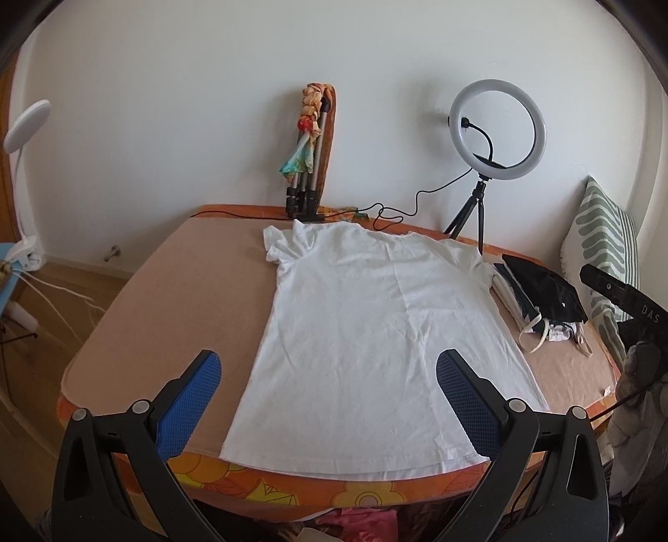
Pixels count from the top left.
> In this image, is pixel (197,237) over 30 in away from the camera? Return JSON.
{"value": false}
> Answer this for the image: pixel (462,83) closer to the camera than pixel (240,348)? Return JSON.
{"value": false}
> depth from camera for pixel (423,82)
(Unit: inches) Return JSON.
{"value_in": 18.3}
